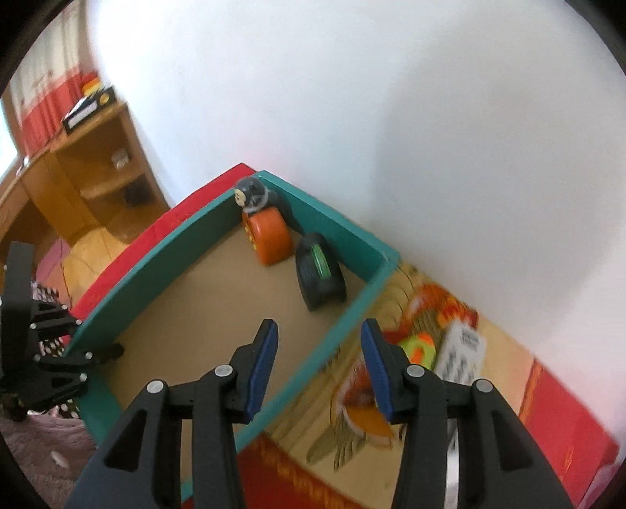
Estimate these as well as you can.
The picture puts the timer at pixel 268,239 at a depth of 8.7 inches.
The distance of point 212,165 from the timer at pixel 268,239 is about 12.7 inches.
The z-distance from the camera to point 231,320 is 8.3 inches.
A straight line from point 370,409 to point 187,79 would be 20.7 inches long.
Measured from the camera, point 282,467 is 5.4 inches away.
